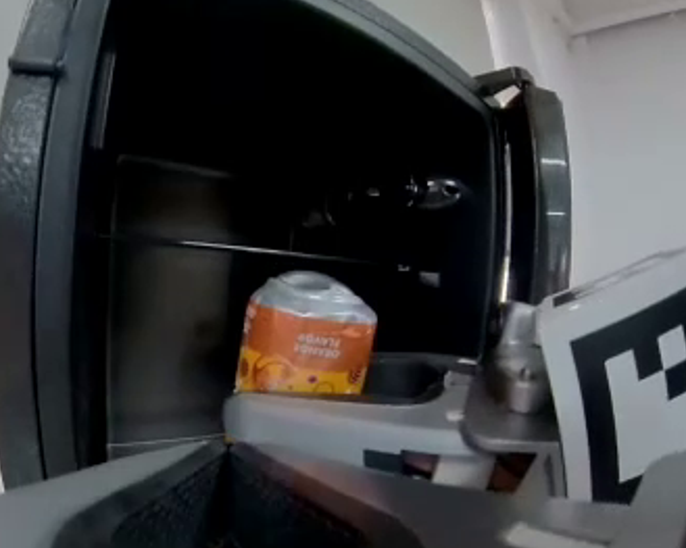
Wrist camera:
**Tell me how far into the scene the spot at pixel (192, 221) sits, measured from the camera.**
Around 16.0 inches.

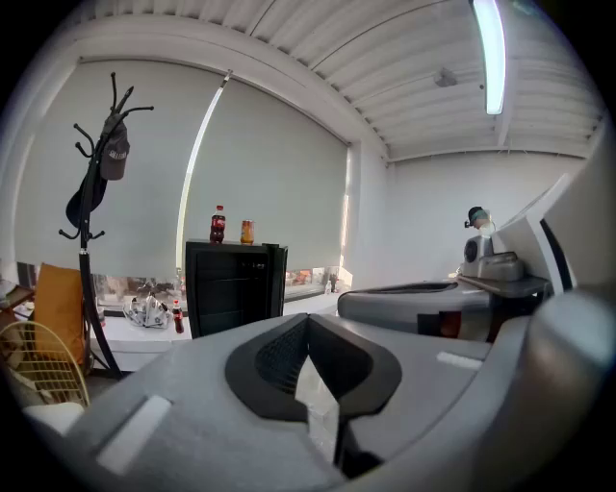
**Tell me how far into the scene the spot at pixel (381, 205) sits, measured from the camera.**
Around 89.9 inches.

